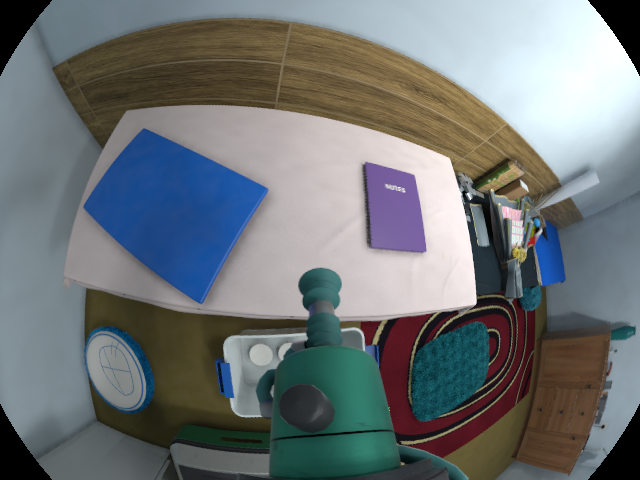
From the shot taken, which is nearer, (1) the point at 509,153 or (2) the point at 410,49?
(2) the point at 410,49

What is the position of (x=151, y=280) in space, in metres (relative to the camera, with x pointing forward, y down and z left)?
(0.307, 0.074, 0.307)

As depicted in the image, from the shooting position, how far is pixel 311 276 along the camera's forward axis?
0.12 meters

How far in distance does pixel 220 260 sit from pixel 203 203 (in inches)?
4.43

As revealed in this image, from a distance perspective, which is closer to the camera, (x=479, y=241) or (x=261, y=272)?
(x=261, y=272)

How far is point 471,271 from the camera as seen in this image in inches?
19.75

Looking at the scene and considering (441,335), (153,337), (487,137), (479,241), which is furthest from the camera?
(441,335)

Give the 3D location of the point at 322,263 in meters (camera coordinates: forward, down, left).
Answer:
(0.401, 0.044, -0.005)

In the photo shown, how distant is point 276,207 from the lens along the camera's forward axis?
0.41 metres

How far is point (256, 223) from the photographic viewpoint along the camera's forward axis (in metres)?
0.39

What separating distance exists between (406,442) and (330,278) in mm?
1191

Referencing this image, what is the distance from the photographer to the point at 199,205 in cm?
35.0

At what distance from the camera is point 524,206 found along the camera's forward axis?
79.7cm

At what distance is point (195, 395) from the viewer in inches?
21.98

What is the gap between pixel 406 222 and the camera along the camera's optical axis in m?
0.47

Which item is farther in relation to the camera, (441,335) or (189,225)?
(441,335)

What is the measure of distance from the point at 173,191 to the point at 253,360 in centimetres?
58.5

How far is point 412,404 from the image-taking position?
0.74m

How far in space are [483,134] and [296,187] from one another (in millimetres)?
674

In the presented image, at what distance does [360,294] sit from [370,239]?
0.11m

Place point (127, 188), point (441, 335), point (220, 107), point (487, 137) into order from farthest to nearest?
point (441, 335), point (487, 137), point (220, 107), point (127, 188)

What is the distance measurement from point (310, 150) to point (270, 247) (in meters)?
0.24

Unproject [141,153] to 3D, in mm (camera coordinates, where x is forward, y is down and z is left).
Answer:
(341, -193, 399)
